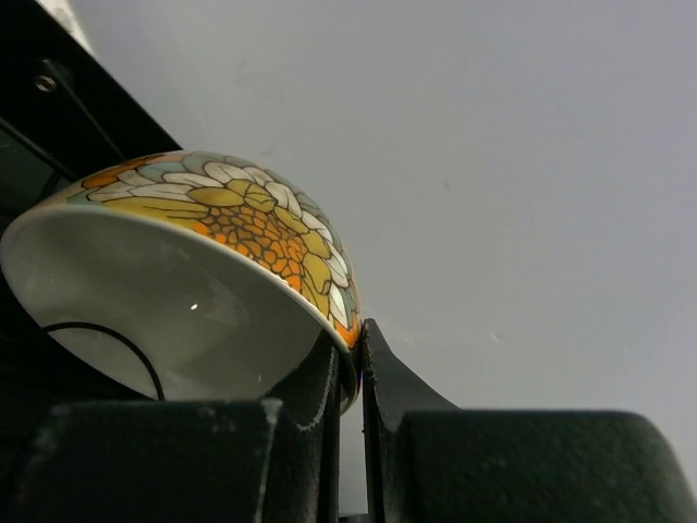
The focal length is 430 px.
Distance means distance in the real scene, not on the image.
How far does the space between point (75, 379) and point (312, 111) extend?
0.212m

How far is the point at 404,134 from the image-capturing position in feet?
0.936

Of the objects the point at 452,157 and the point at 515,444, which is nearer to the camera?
the point at 515,444

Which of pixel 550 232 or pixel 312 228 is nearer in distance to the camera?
pixel 312 228

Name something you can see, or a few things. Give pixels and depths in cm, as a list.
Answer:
- petal bowl [256, 223]: 11.3 cm

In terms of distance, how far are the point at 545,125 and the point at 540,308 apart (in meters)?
0.125

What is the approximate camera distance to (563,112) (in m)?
0.260

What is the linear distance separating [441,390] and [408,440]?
330 millimetres

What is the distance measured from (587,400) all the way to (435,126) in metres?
0.232

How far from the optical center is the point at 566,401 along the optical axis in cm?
32.5

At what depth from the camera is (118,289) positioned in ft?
0.522

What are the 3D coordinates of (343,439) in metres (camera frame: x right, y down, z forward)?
(-0.012, 0.154, 0.383)

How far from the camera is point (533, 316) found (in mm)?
308

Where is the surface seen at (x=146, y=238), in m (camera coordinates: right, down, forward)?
(-0.076, -0.011, 0.154)

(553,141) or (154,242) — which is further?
(553,141)

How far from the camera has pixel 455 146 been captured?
28.1cm

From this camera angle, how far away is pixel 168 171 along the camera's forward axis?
115 mm

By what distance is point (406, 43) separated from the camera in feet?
0.873
